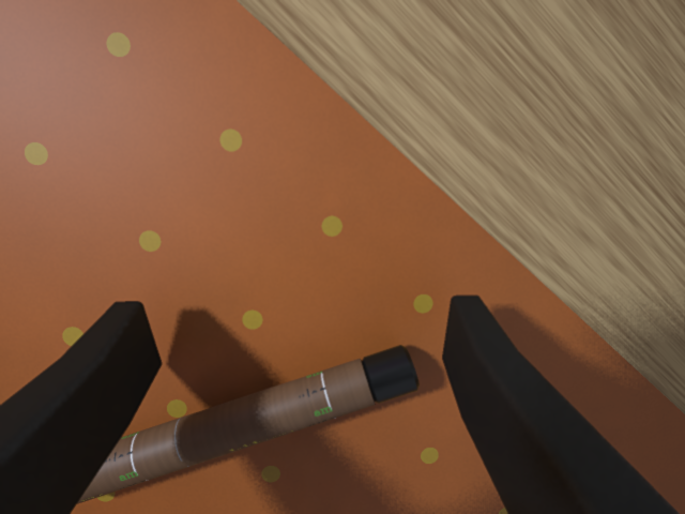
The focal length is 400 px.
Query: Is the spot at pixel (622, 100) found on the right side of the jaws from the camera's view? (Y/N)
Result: Y
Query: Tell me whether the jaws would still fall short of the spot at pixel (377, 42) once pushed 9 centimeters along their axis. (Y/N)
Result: N
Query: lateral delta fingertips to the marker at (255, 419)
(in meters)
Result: To line the gripper up with the marker at (255, 419), it needs to move 0.011 meters left.
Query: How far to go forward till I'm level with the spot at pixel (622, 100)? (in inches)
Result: The approach-axis offset between the TCP and the spot at pixel (622, 100) is 1.4 inches.
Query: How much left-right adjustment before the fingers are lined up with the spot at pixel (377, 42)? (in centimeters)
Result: Relative to the jaws, the side-to-side position of the spot at pixel (377, 42) is 1.9 centimeters right.
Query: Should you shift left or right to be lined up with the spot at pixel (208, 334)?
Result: With the gripper as reference, the spot at pixel (208, 334) sits to the left.
